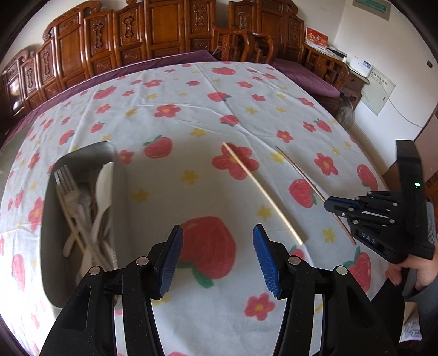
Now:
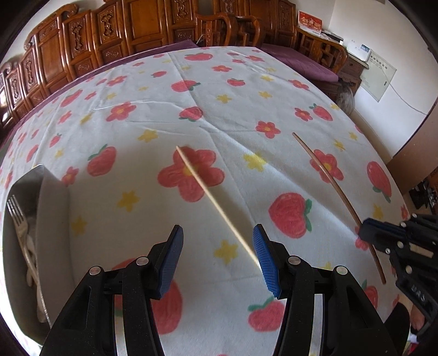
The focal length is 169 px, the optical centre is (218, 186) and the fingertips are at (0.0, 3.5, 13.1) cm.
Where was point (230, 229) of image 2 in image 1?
[266, 198]
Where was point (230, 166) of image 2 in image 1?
[262, 159]
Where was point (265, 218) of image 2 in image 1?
[287, 193]
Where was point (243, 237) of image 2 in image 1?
[275, 204]
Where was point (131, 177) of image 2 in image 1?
[190, 161]
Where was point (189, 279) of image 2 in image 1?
[239, 231]
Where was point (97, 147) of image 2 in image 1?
[150, 136]
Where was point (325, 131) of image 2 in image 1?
[326, 140]
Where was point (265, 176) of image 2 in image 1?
[285, 167]
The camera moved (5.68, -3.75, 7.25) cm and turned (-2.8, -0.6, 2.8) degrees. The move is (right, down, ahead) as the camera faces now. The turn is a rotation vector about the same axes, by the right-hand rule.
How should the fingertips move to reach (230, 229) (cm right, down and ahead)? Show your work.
In image 1: (266, 198)
Lens distortion: small
With the camera's turn undone = (266, 198) rotated by (2.8, 0.6, -2.8) degrees = (268, 187)
Parallax in y = 187 - 229 = -42 px
Pixels from centre = 187 - 186 = 1 px
Depth = (focal length × move down - pixels from centre × move ahead) / parallax = (169 × (-3.75) - 1 × 7.25) / (-42) = (-633.75 - 7.25) / (-42) = -641 / (-42) = 15.3 cm
Right of the camera = (x - centre x) × depth / focal length = (230 - 218) × 15.3 / 169 = 1.1 cm
Down from the camera = (y - centre y) × depth / focal length = (229 - 186) × 15.3 / 169 = 3.9 cm
Offset = (right, down, depth) - fingertips = (1.1, 3.9, 15.3) - (0.0, 3.5, 13.1) = (1.1, 0.4, 2.2) cm
If I closed now, would that point be between the fingertips? no
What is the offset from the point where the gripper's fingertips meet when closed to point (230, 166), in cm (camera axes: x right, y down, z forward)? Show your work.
In image 1: (262, 159)
Lens distortion: small
With the camera's turn undone = (262, 159) rotated by (2.8, 0.6, -2.8) degrees = (263, 148)
Parallax in x = 263 - 230 = 33 px
Pixels from centre = 263 - 218 = 45 px
Depth = (focal length × move right - pixels from centre × move ahead) / parallax = (169 × 5.68 - 45 × 7.25) / 33 = (959.92 - 326.25) / 33 = 633.67 / 33 = 19.2 cm
Right of the camera = (x - centre x) × depth / focal length = (230 - 218) × 19.2 / 169 = 1.4 cm
Down from the camera = (y - centre y) × depth / focal length = (166 - 186) × 19.2 / 169 = -2.3 cm
Offset = (right, down, depth) - fingertips = (1.4, -2.3, 19.2) - (0.0, 3.5, 13.1) = (1.4, -5.8, 6.1) cm
If I closed now, would that point be between the fingertips? no
